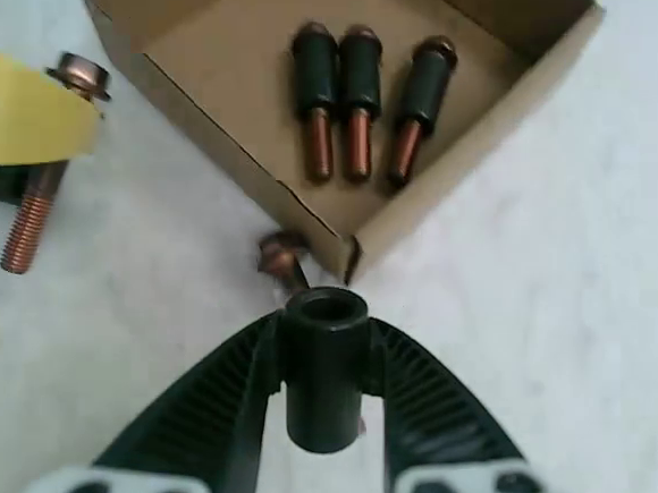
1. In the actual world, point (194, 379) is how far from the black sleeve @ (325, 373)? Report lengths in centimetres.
3.0
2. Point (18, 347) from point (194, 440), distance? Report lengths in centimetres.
12.8
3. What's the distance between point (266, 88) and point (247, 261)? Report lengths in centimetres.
8.3
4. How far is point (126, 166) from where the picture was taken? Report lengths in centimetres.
21.4
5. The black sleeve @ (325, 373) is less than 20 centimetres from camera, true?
Yep
